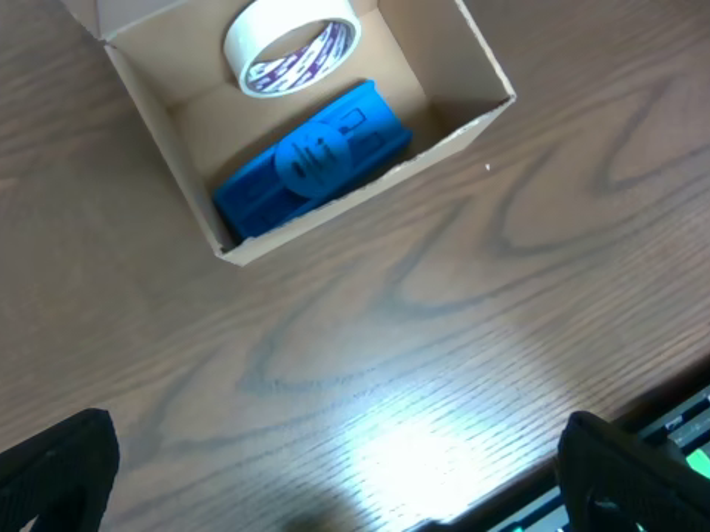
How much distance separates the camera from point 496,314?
1.206 ft

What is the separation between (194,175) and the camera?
0.324 metres

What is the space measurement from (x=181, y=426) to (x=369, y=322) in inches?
6.16

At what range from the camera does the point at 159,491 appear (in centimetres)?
33.8

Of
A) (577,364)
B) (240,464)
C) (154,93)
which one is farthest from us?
(577,364)

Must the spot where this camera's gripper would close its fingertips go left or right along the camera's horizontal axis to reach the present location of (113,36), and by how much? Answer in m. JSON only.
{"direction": "left", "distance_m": 0.131}

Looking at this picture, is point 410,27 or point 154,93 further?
point 410,27

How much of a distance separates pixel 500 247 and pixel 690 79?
0.211 meters

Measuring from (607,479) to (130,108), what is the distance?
1.248 ft

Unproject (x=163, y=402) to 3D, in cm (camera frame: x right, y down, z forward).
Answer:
(-14.0, 10.0, 34.3)

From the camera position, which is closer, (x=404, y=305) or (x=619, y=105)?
(x=404, y=305)

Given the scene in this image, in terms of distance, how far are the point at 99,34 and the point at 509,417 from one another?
36.9 cm

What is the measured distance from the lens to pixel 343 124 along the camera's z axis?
0.343 m

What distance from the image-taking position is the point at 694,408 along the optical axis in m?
0.356

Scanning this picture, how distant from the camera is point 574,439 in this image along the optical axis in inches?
3.61

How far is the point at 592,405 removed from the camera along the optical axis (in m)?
0.369

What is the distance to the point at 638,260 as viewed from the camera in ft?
1.248

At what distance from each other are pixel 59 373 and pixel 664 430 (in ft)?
1.447

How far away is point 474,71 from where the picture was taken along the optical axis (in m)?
0.293

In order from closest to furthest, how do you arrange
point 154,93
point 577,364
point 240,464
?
point 154,93, point 240,464, point 577,364

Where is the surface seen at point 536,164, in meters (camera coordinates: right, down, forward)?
(0.140, -0.079, 0.379)

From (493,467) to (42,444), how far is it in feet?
1.136

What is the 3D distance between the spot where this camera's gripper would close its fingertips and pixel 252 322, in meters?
0.267

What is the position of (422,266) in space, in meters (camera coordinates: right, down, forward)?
(0.050, 0.001, 0.366)

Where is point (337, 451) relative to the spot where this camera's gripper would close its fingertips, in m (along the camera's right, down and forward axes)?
(-0.008, 0.102, 0.255)

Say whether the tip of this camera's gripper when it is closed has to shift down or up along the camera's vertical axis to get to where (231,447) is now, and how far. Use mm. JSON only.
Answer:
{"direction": "down", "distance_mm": 98}

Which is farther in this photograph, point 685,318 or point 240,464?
point 685,318
